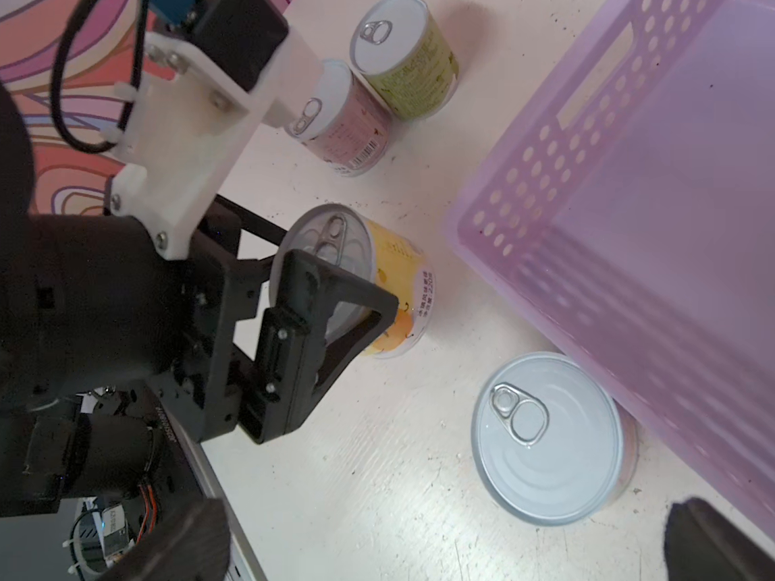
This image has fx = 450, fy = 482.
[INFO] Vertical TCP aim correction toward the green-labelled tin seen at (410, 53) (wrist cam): Up.
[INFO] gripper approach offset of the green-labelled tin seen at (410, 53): 32.8 centimetres.
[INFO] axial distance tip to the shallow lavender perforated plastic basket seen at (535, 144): 20.8 centimetres.
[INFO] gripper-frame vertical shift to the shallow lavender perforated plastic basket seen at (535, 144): Up 2.8 centimetres.
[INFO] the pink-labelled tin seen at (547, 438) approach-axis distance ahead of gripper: 10.1 centimetres.
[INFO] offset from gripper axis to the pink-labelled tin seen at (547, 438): Right 4.4 centimetres, then down 8.1 centimetres.
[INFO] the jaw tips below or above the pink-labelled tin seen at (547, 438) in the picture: Below.
